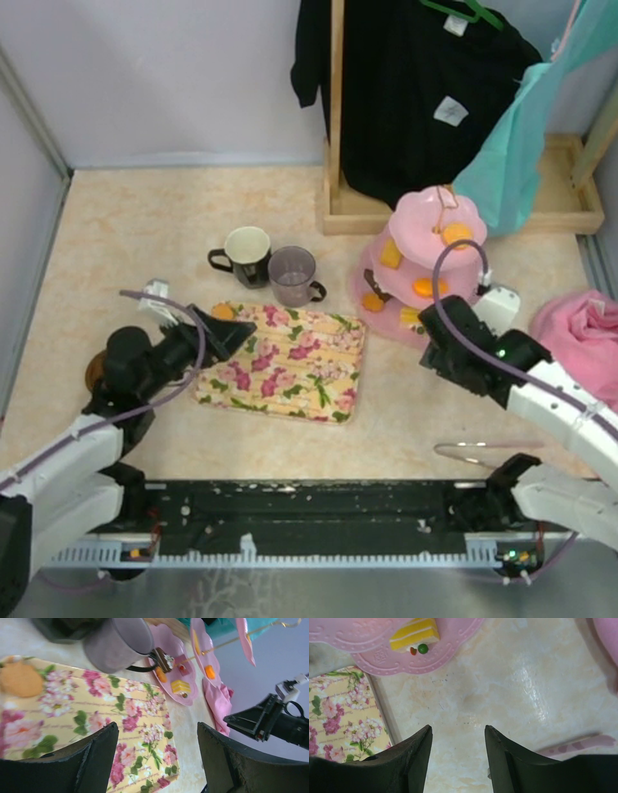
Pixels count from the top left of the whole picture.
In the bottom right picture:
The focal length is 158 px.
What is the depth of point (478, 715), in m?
0.249
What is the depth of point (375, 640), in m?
0.136
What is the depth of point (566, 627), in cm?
20.7
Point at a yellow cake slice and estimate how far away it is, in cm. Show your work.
Location: (414, 635)
Edges: (389, 642), (436, 626)
Size in pixels = √((436 - 389)² + (642 - 626)²) = 50 px
Real size ≈ 6.7 cm
Depth = focal length × real size / size in pixels = 158 × 6.7 / 50 = 21.2 cm
